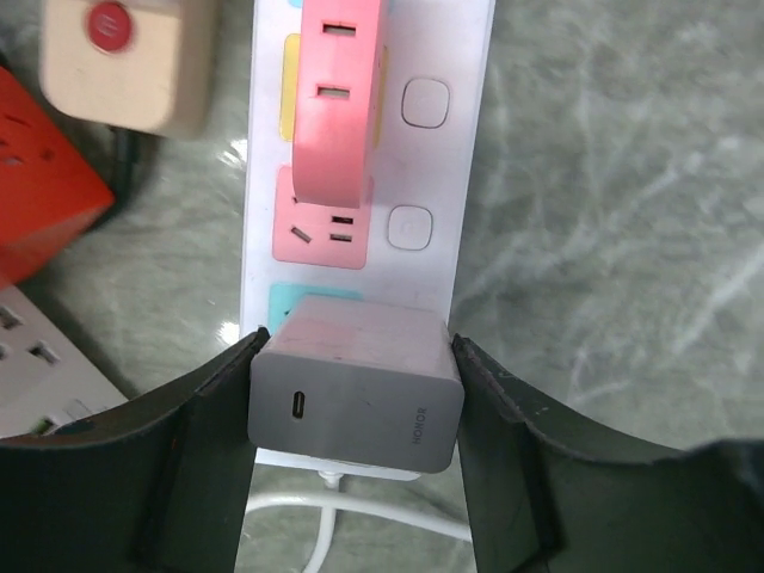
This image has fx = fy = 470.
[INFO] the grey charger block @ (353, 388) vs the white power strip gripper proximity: The grey charger block
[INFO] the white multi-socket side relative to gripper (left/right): Left
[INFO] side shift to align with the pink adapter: Left 5 mm
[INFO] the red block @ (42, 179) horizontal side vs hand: Left
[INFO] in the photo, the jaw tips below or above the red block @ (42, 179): Below
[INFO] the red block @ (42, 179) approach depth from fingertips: 44 mm
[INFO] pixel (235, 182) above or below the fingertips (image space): Above
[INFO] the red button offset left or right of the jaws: Left 84 mm
